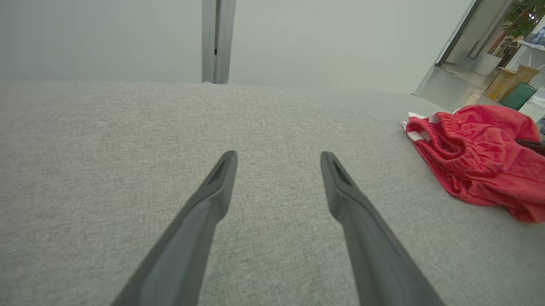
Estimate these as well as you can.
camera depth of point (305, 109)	296 millimetres
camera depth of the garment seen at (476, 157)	213 millimetres
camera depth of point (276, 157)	197 millimetres
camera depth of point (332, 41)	675 millimetres
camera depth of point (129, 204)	132 millimetres
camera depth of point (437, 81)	3033 millimetres
